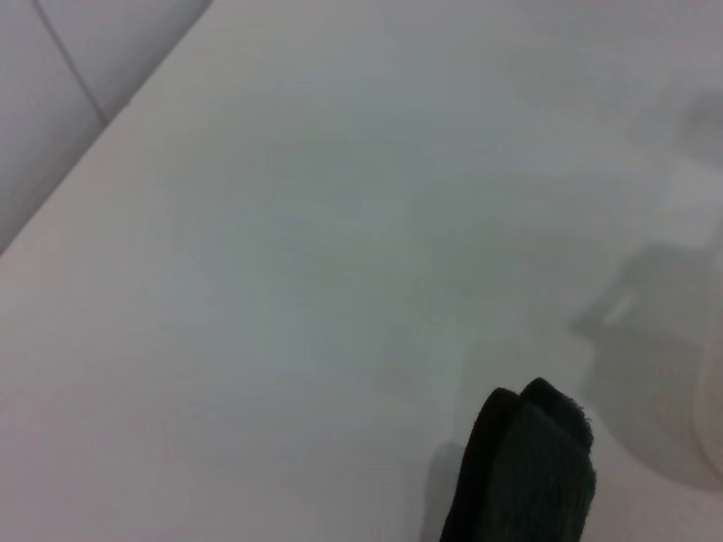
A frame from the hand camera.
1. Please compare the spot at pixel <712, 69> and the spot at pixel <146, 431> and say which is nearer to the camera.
In the comparison between the spot at pixel <712, 69> and the spot at pixel <146, 431>, the closer to the camera is the spot at pixel <146, 431>.
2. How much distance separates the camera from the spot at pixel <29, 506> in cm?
Along the camera's viewing axis, the spot at pixel <29, 506> is 26.1cm out.
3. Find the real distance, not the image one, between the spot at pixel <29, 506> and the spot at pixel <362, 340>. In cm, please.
A straight line from the spot at pixel <29, 506> to the spot at pixel <362, 340> would be 14.0cm long.
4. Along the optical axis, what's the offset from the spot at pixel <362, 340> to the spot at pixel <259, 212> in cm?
Relative to the spot at pixel <362, 340>, the spot at pixel <259, 212> is further back by 5.0cm.
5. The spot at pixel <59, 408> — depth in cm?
Measured from the camera, the spot at pixel <59, 408> is 28.4cm away.
